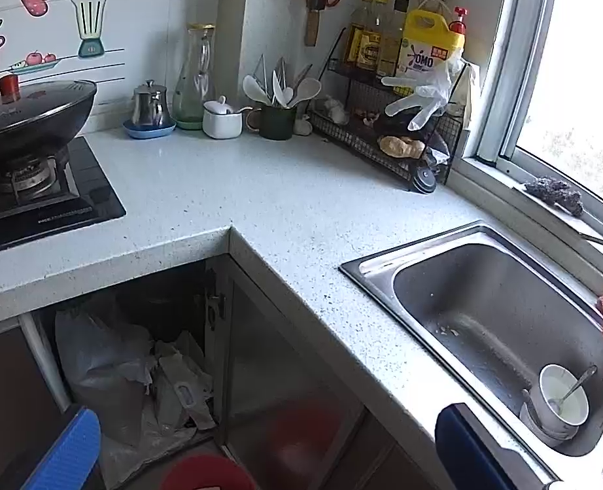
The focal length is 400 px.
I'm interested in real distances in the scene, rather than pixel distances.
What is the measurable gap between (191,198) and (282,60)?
432 mm

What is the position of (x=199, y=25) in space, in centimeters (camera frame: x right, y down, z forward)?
(-20.1, -47.1, 72.8)

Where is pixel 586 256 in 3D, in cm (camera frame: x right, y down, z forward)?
(49.8, 0.2, 56.2)

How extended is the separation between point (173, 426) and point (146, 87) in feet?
2.671

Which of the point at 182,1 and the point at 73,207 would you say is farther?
the point at 182,1

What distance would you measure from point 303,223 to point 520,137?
51.3cm

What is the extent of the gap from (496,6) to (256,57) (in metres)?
0.507

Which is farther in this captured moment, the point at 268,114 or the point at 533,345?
the point at 268,114

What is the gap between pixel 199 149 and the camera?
2.553 ft

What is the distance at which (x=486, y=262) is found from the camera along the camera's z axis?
623mm

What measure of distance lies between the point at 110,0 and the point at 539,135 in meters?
0.930

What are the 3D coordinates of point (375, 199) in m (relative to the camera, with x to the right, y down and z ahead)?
(0.133, -0.083, 0.700)

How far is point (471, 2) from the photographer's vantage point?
0.583 m

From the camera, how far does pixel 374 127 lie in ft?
2.742

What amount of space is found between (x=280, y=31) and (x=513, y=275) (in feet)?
2.218

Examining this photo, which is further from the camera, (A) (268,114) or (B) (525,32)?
(A) (268,114)

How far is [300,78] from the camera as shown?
34.24 inches

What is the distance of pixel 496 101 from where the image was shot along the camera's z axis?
690mm

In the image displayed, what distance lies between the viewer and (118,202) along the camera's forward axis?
1.881 ft

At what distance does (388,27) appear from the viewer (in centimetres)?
75.6

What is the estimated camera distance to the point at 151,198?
23.50 inches
